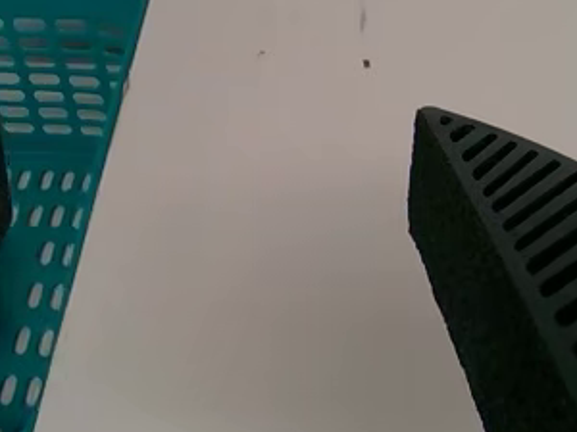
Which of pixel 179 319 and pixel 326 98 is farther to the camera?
pixel 326 98

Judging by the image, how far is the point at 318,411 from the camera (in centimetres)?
31.0

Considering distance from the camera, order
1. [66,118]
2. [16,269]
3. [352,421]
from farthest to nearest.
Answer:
[66,118] > [16,269] > [352,421]

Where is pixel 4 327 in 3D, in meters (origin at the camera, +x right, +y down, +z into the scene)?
(-0.192, 0.075, 0.510)

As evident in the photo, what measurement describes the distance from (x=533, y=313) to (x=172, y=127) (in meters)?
0.313

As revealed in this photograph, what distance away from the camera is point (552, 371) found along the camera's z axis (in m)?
0.084

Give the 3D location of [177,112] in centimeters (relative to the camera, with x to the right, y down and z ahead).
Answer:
(-5.8, -5.5, 39.0)

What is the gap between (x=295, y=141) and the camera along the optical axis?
38.2cm

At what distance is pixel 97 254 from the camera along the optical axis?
0.342m

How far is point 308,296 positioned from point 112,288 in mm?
86

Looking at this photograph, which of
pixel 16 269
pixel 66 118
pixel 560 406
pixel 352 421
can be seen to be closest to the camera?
pixel 560 406

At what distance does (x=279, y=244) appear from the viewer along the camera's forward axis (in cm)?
34.9

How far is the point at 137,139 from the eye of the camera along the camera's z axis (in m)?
0.379

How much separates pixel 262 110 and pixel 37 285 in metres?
0.247

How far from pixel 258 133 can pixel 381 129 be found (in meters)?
0.063

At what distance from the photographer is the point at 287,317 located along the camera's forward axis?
0.330 metres

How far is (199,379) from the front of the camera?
0.314m

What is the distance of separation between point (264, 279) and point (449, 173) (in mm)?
229

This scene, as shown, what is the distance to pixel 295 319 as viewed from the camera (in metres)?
0.330

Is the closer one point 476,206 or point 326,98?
point 476,206

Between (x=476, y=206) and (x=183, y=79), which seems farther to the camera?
(x=183, y=79)

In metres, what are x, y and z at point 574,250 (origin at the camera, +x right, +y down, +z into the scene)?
(0.035, 0.004, 0.096)

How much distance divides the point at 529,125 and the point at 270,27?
153 millimetres
